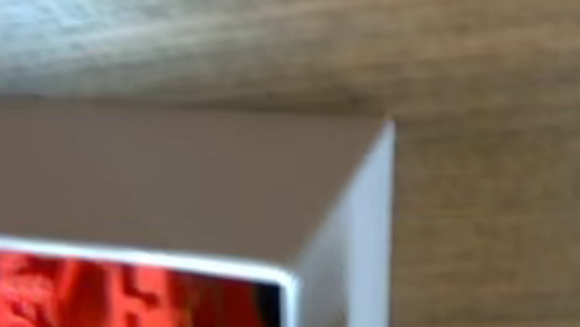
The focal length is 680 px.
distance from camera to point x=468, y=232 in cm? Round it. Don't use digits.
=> seventeen centimetres
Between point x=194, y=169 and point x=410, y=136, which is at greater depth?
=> point x=410, y=136
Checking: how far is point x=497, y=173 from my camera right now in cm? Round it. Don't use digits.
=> seventeen centimetres
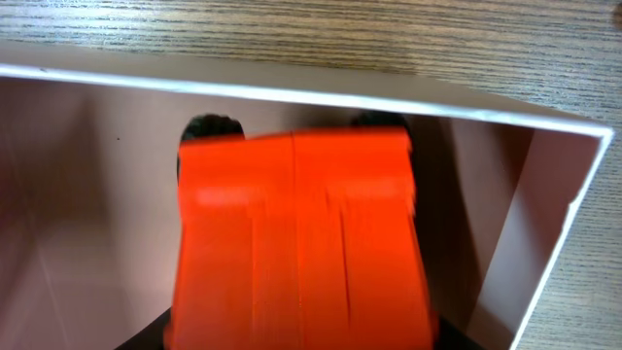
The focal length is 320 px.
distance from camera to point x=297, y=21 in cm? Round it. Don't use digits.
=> thirteen centimetres
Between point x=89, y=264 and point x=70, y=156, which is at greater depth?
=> point x=89, y=264
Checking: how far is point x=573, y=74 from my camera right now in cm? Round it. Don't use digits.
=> thirteen centimetres
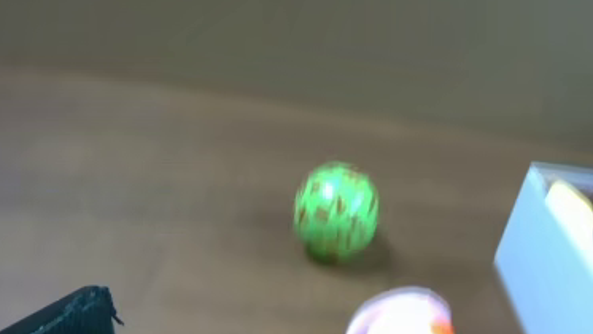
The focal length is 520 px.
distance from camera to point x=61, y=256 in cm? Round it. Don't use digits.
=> thirty-eight centimetres
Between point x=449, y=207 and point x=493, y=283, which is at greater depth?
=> point x=449, y=207
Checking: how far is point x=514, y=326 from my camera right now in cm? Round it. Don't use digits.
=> thirty-six centimetres
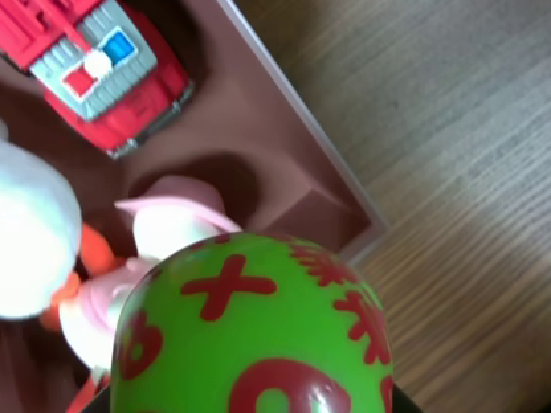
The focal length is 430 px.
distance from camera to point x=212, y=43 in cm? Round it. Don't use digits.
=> twenty-one centimetres
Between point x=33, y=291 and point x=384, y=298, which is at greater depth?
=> point x=384, y=298
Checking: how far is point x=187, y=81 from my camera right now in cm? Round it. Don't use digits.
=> twenty centimetres
